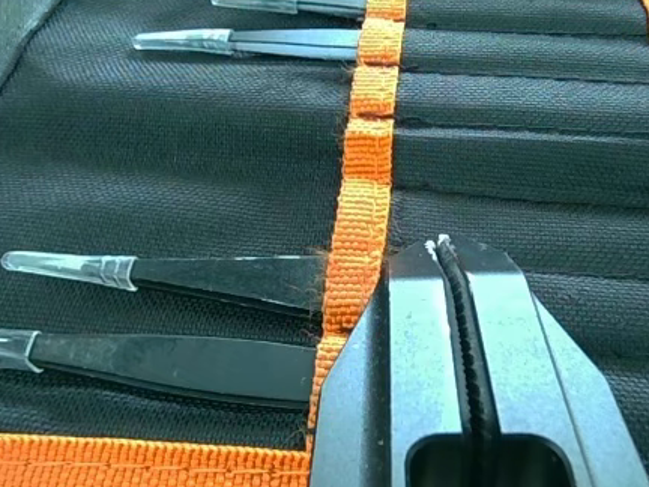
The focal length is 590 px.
At what distance from the camera does point (639, 352) appear? Reply in plain English.
Point (639, 352) is at a depth of 9.8 cm.

At what distance from the camera does point (370, 277) appear? Reply in plain English.
Point (370, 277) is at a depth of 10.7 cm.

At what distance from the camera does point (181, 290) appear? Reply in plain English.
Point (181, 290) is at a depth of 11.3 cm.

At what distance from the camera does point (30, 155) appear? Reply in plain English.
Point (30, 155) is at a depth of 14.0 cm.

